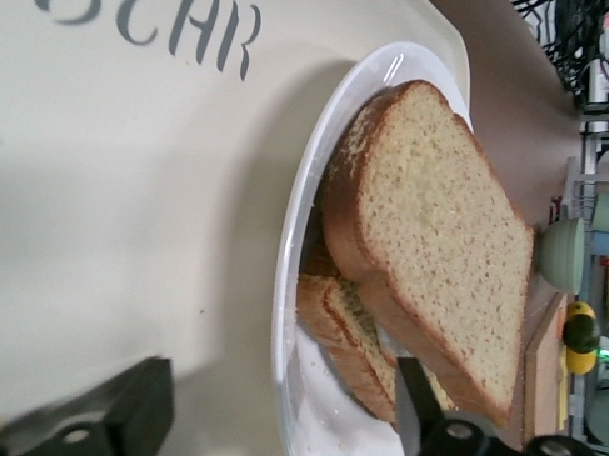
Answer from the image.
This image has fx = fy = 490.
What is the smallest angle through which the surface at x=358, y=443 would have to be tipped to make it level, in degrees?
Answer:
26
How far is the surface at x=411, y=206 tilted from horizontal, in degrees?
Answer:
17
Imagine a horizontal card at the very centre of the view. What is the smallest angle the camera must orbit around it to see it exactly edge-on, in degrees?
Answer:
35
